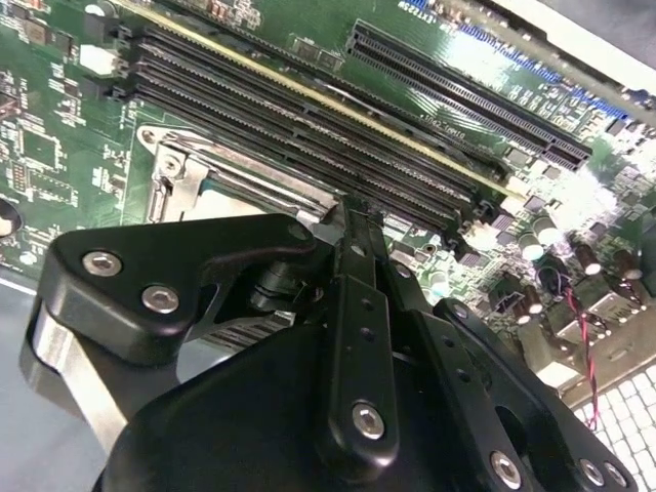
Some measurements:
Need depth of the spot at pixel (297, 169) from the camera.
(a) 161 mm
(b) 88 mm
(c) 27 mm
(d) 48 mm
(a) 161 mm
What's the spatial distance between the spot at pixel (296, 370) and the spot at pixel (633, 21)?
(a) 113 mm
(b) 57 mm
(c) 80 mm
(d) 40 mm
(c) 80 mm
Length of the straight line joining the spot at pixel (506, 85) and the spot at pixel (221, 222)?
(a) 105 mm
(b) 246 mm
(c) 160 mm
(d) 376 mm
(a) 105 mm
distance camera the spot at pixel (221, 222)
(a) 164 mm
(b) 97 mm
(b) 97 mm
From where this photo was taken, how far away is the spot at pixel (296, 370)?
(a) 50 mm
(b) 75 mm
(b) 75 mm
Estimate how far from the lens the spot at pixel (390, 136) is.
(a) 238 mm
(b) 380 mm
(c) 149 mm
(c) 149 mm
